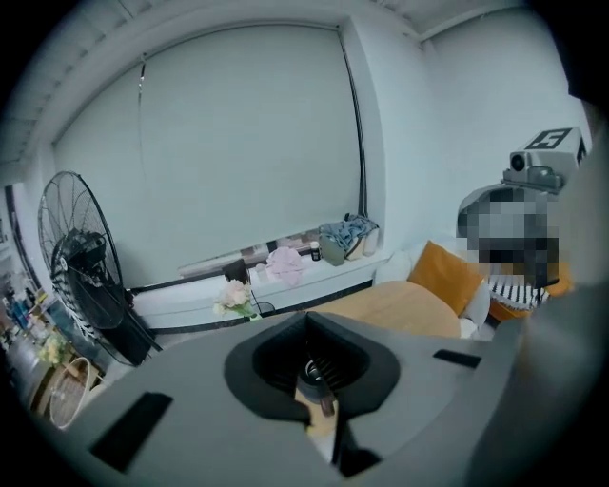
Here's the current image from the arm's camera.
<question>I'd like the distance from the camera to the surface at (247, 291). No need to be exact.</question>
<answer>roughly 0.47m</answer>
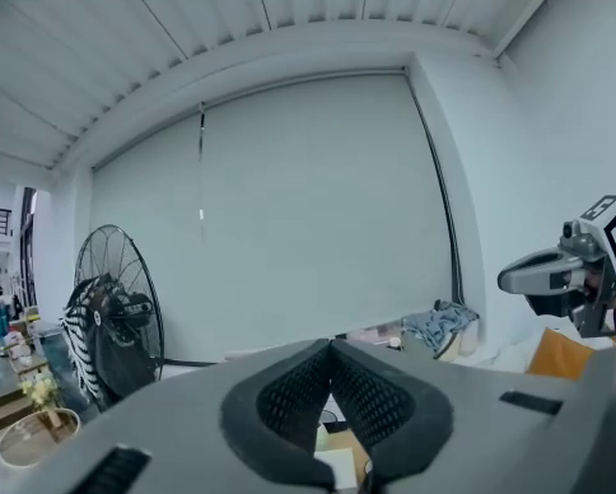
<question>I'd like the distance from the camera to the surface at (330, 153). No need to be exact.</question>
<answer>roughly 1.14m</answer>
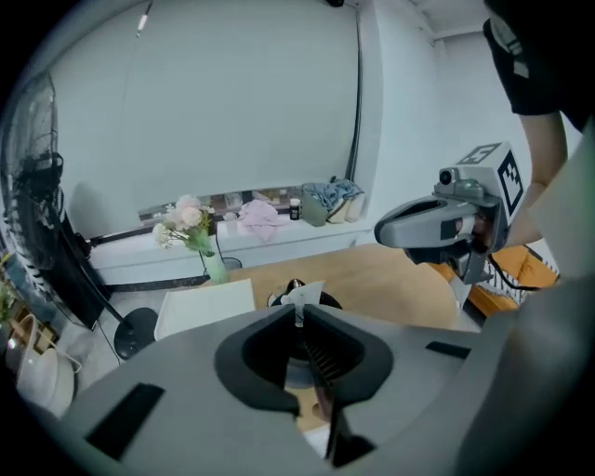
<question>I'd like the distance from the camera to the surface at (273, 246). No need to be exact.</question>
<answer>roughly 0.91m</answer>
